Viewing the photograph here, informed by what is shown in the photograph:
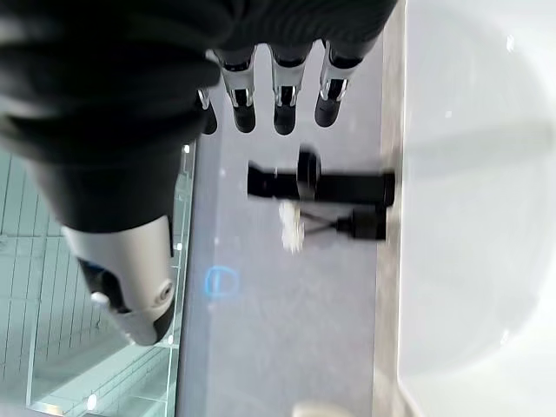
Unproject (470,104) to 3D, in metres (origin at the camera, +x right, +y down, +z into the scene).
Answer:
(0.210, -0.118, 0.278)

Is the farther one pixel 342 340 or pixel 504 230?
pixel 342 340

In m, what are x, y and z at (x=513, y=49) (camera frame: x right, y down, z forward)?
(0.246, -0.168, 0.264)

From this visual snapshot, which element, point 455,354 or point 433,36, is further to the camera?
point 433,36

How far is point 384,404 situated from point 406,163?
30.0 cm

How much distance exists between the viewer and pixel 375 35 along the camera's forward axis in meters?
0.080

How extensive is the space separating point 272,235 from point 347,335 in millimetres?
182

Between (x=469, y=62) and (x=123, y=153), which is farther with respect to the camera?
(x=469, y=62)

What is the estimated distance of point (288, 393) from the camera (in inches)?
16.15

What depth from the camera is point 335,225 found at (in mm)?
403

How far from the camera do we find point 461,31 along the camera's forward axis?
28.6cm

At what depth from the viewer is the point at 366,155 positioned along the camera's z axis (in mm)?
411

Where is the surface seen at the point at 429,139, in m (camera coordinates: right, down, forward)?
(0.176, -0.086, 0.291)

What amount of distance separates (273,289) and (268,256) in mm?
51

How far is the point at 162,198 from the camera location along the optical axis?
72 millimetres

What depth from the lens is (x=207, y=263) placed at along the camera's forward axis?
17.85 inches

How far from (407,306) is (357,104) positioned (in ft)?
0.976

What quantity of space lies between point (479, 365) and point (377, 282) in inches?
5.88

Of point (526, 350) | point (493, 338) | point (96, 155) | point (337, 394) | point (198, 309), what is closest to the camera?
point (96, 155)

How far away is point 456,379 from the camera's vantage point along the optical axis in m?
0.246

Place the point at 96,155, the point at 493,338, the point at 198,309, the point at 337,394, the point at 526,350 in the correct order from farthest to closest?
the point at 198,309
the point at 337,394
the point at 493,338
the point at 526,350
the point at 96,155

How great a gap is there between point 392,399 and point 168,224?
1.149ft

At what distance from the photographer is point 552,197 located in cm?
24.0
